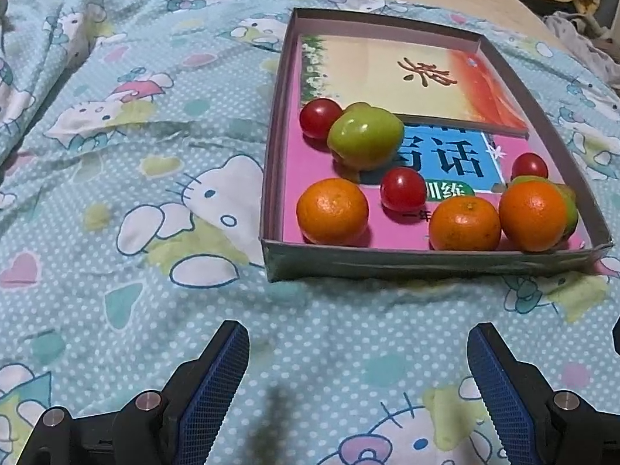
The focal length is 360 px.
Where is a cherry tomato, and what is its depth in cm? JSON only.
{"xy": [403, 189], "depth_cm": 20.9}
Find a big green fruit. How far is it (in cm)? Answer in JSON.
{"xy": [367, 136], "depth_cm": 21.4}
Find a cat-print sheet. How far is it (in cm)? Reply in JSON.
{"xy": [81, 245], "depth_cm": 16.9}
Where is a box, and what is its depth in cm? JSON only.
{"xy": [464, 136], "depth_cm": 28.1}
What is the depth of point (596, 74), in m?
1.042
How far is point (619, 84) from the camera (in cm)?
99.4
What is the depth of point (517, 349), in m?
0.195
